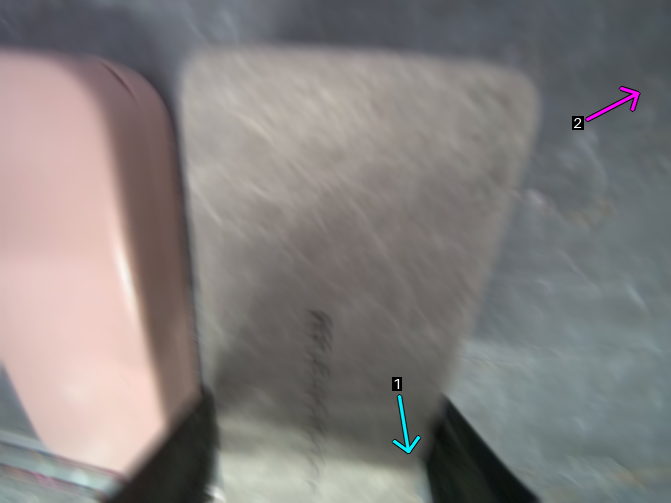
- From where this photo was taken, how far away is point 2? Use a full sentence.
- Seen from the camera, point 2 lies at a depth of 8.7 cm.
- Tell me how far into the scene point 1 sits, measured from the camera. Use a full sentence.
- The camera sees point 1 at a depth of 8.6 cm.
